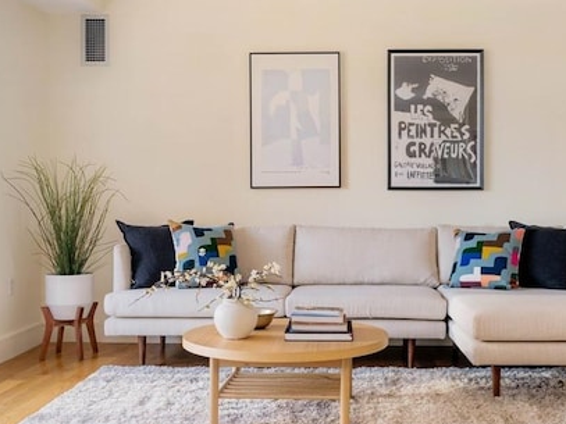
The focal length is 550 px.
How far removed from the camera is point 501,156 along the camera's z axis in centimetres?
398

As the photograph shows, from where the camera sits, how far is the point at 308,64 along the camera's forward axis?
4.15m

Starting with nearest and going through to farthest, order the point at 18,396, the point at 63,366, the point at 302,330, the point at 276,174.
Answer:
the point at 302,330 → the point at 18,396 → the point at 63,366 → the point at 276,174

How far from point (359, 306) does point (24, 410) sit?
5.83 ft

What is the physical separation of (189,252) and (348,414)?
1.71m

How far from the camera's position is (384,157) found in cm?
409

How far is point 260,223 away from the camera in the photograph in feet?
13.8

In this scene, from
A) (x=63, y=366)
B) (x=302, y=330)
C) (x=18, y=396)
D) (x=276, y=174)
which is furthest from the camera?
(x=276, y=174)

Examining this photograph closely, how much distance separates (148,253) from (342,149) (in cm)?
158

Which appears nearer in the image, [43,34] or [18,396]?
[18,396]

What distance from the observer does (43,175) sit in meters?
4.22

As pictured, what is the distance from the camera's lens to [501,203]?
3.97m

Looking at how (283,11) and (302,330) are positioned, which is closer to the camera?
(302,330)

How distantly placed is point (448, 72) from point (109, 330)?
292 centimetres

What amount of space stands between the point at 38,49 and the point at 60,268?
167cm

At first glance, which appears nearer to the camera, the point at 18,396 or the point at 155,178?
the point at 18,396

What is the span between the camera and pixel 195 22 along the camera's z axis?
429 centimetres

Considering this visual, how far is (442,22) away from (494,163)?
43.6 inches

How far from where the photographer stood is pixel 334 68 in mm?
4126

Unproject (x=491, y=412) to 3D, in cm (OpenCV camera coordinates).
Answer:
(96, 92, 242)

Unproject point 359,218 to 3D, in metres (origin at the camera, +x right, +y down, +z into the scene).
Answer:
(0.58, 0.05, 4.11)

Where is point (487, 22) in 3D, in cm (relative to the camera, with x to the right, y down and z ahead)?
(152, -140, 403)

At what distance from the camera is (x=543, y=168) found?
12.9ft
